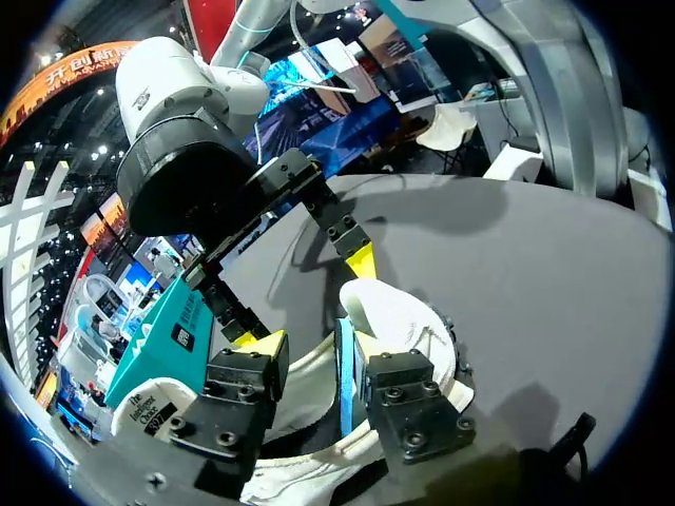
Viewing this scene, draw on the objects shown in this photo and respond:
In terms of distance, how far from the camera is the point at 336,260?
385 millimetres

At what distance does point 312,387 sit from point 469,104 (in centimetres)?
121.9

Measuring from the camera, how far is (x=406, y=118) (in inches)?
132.51

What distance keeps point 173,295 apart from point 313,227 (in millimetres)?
401

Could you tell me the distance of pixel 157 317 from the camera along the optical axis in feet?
1.080

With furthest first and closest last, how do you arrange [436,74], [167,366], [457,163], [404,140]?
1. [404,140]
2. [457,163]
3. [436,74]
4. [167,366]

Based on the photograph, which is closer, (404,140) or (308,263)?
(308,263)

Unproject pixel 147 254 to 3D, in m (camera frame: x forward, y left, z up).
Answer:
(4.797, 5.204, -0.068)

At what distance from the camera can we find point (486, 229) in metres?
0.224

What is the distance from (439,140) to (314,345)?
1.885 m

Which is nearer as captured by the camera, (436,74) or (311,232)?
(311,232)

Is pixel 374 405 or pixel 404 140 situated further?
pixel 404 140

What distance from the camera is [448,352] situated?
8.6cm

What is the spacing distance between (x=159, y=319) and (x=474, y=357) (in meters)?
0.495

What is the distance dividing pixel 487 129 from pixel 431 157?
68.34 inches

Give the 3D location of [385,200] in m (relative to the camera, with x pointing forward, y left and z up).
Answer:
(0.446, -0.115, 0.107)

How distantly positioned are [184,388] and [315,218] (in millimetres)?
138

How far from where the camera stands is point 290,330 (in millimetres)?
316

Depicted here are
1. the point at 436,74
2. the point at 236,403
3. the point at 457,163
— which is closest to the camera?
the point at 236,403

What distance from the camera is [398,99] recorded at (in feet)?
12.405

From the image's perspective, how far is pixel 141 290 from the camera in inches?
162.87

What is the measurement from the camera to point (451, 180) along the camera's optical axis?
0.346 meters

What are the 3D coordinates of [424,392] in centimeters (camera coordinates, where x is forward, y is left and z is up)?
(6.4, -3.4, -5.1)
